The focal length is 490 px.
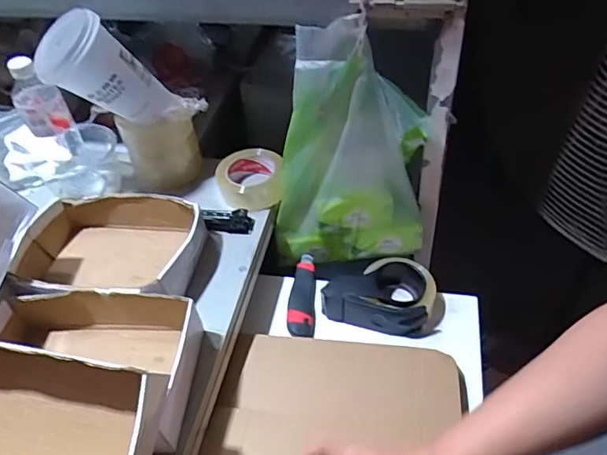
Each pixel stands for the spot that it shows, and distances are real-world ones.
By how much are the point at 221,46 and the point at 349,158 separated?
0.565m

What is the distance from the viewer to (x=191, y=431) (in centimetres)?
56.6

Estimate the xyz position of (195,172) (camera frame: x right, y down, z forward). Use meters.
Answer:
(-0.186, -0.095, 0.864)

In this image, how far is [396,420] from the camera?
22.31 inches

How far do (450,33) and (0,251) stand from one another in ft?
2.073

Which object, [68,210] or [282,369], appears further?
[68,210]

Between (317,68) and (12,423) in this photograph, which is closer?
(12,423)

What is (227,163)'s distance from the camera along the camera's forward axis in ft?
2.743

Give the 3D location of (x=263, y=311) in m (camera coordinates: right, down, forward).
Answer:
(-0.063, 0.135, 0.784)

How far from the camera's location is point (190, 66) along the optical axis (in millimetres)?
1004

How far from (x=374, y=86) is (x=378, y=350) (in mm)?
370

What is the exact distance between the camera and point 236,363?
65.3cm

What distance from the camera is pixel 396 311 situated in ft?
2.272

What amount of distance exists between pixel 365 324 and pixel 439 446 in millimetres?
302

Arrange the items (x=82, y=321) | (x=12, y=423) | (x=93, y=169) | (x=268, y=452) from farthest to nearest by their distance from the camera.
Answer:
(x=93, y=169) > (x=82, y=321) > (x=268, y=452) > (x=12, y=423)

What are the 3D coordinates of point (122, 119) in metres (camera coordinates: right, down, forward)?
(-0.274, -0.164, 0.764)

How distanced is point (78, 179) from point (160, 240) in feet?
0.599

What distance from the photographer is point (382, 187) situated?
80.6 centimetres

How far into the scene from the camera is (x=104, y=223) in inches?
30.56

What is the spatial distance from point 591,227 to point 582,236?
0.023 m

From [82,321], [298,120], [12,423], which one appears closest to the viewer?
[12,423]

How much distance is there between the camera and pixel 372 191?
81.0 cm

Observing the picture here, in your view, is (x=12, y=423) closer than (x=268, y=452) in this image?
Yes
